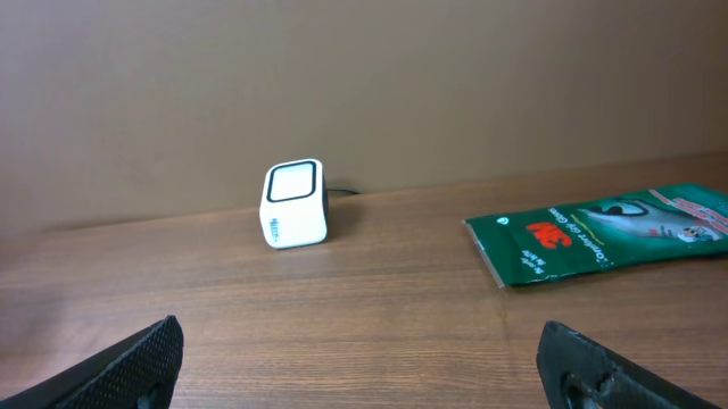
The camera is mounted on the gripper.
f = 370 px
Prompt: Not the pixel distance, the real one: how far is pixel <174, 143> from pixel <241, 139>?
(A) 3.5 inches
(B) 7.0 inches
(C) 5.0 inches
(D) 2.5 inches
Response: (C) 5.0 inches

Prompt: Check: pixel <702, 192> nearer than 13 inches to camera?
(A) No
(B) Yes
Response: (A) No

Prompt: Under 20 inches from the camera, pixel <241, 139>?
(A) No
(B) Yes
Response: (A) No

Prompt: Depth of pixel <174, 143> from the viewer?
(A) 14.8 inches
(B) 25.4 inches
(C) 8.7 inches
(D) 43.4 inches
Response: (B) 25.4 inches

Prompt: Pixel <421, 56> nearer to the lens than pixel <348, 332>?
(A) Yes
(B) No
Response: (B) No

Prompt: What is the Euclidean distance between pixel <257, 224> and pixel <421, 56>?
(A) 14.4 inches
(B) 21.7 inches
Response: (A) 14.4 inches

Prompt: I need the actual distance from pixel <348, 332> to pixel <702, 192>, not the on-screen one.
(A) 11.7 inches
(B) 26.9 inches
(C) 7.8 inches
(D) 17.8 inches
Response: (D) 17.8 inches

